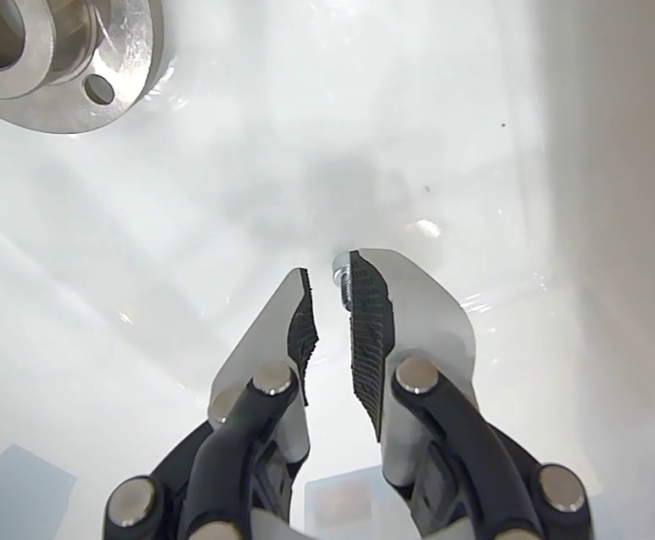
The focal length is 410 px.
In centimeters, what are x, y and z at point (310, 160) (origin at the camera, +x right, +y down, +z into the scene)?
(-0.6, -3.2, 12.4)

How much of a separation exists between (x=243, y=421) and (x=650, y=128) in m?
0.100

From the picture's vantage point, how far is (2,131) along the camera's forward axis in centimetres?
11.8

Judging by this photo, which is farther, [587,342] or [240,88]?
[587,342]

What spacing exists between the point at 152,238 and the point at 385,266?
79 millimetres

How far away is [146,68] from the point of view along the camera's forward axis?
10.2 cm

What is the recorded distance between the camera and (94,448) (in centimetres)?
22.4

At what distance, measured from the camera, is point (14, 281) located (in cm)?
15.2

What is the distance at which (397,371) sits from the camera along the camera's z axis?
0.279ft

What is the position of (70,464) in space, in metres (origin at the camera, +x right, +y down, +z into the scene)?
(-0.142, 0.107, 0.234)

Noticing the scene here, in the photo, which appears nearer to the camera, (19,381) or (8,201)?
(8,201)

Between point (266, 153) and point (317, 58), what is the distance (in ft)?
0.098

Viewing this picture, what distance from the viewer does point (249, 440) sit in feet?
0.249

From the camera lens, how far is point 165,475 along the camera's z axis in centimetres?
7.9

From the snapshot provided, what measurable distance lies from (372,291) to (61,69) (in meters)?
0.085

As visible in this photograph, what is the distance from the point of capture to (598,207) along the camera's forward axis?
10.9 cm

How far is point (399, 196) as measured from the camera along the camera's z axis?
0.131 metres

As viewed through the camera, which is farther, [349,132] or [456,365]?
[349,132]

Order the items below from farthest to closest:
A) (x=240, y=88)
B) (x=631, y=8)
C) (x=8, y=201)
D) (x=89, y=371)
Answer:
(x=89, y=371)
(x=8, y=201)
(x=240, y=88)
(x=631, y=8)

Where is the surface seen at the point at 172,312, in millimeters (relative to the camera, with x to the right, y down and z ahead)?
(-60, 16, 163)

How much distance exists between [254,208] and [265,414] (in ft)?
0.236

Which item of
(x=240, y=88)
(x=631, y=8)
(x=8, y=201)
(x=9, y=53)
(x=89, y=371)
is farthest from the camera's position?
(x=89, y=371)

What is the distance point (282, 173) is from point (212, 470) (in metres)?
0.084
